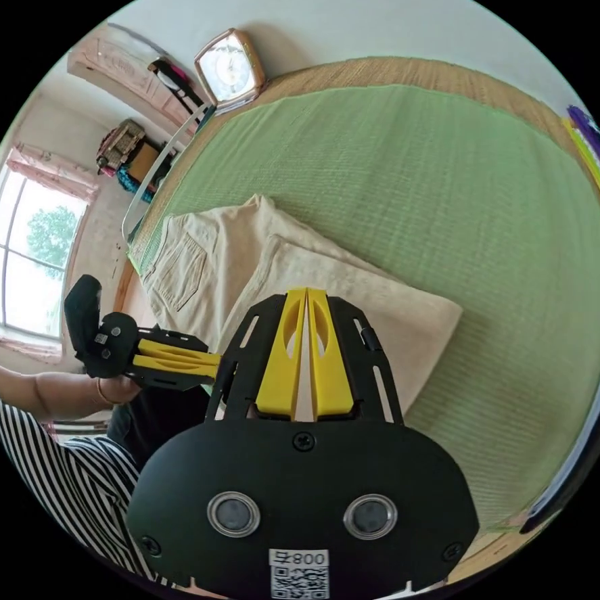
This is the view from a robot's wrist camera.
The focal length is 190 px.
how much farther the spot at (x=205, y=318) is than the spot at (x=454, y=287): 15.9cm
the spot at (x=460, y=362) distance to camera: 15.7cm
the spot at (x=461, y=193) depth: 17.8cm
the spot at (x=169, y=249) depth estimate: 45.6cm
